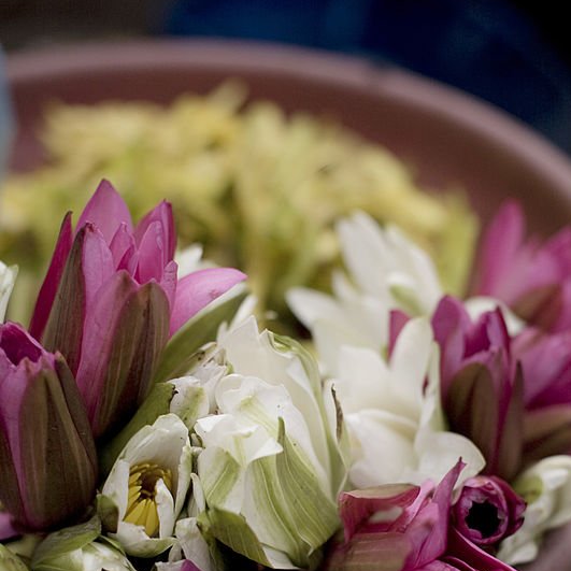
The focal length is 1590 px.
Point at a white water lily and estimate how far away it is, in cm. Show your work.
Location: (271, 453)
Edge pixels: (251, 316), (280, 567)
Size in pixels = √((280 − 251)² + (567 − 316)²) = 253 px
Real size ≈ 8.3 cm
Depth = focal length × real size ÷ size in pixels = 1590 × 8.3 ÷ 253 = 52.2 cm
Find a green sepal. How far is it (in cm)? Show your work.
Location: (198, 331)
Edge pixels: (155, 379), (245, 283)
Size in pixels = √((245 − 155)² + (379 − 283)²) = 132 px
Real size ≈ 4.5 cm
Depth = focal length × real size ÷ size in pixels = 1590 × 4.5 ÷ 132 = 54.2 cm
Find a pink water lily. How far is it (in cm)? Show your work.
Location: (118, 302)
Edge pixels: (96, 437), (116, 189)
Size in pixels = √((116 − 96)² + (437 − 189)²) = 249 px
Real size ≈ 8.2 cm
Depth = focal length × real size ÷ size in pixels = 1590 × 8.2 ÷ 249 = 52.4 cm
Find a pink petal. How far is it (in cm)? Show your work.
Location: (52, 279)
Edge pixels: (34, 336), (71, 213)
Size in pixels = √((71 − 34)² + (336 − 213)²) = 128 px
Real size ≈ 4.5 cm
Depth = focal length × real size ÷ size in pixels = 1590 × 4.5 ÷ 128 = 55.9 cm
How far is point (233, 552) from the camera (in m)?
0.533
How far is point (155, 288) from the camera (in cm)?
51.9
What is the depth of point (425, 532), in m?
0.512
